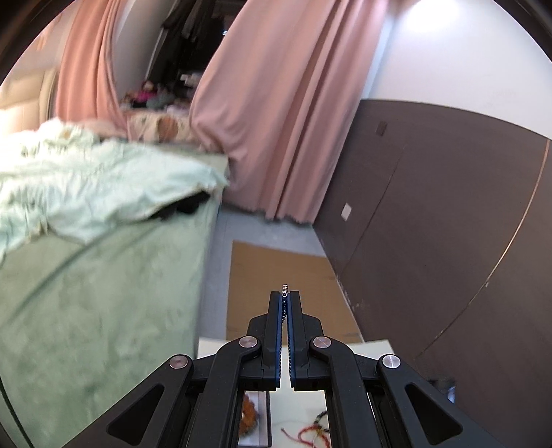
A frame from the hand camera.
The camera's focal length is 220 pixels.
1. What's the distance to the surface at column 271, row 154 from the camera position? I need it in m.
1.54
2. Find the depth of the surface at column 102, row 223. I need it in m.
0.49
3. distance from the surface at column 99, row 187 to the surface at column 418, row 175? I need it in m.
1.29
